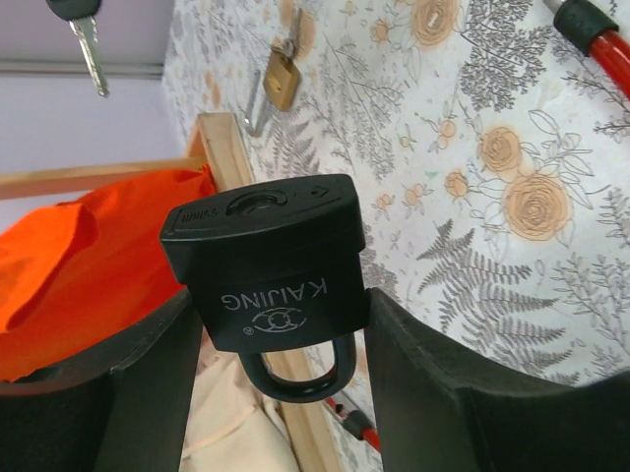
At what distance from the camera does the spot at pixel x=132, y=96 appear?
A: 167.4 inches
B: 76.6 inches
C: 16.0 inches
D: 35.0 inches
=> D
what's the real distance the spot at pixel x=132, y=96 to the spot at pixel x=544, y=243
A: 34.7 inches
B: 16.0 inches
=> A
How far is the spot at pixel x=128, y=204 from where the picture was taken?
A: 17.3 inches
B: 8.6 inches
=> A
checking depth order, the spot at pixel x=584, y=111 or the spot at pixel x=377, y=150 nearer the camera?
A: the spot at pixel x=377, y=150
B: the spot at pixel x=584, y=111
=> B
